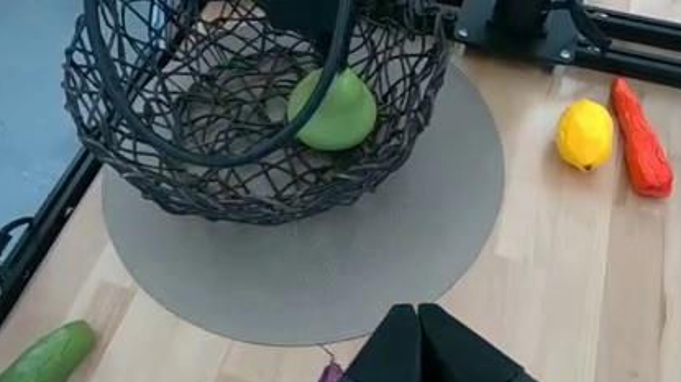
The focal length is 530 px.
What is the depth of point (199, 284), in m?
0.444
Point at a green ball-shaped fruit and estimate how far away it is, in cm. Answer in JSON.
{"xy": [338, 127], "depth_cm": 44.1}
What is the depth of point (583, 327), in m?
0.428
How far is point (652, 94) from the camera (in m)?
0.543
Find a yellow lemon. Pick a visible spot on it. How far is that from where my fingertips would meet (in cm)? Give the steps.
Where the fingertips would meet: at (414, 330), depth ≈ 10.9 cm
Yellow lemon: at (586, 125), depth ≈ 47.1 cm
Forward = object depth - fingertip depth = 47.1 - 10.9 = 36.2 cm
Right of the fingertips ≈ 19.0 cm
Down from the fingertips ≈ -12.2 cm
Straight-line distance = sqrt(forward^2 + right^2 + down^2) = sqrt(36.2^2 + 19.0^2 + (-12.2)^2) = 42.7 cm
